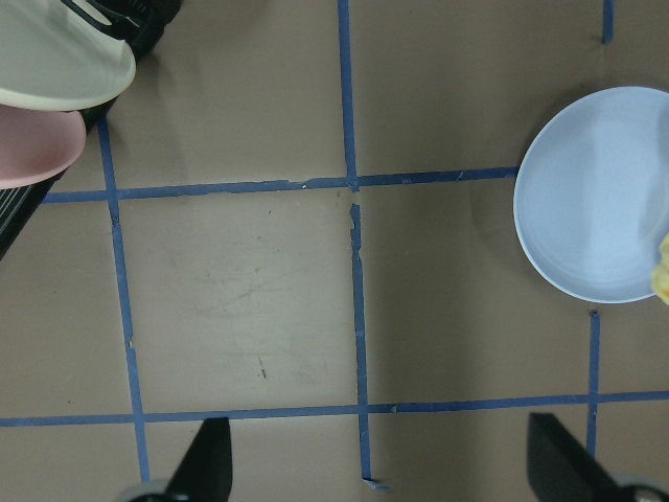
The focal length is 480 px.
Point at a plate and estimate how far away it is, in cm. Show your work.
Location: (591, 196)
Endpoints: (591, 94), (591, 300)
Apparent size = 300 - 94 = 206 px
Physical size ≈ 19.2 cm
Depth = focal length * physical size / apparent size = 480 * 19.2 / 206 = 44.7 cm
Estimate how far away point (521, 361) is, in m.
0.504
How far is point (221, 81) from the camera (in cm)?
46.4
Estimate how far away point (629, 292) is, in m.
0.470
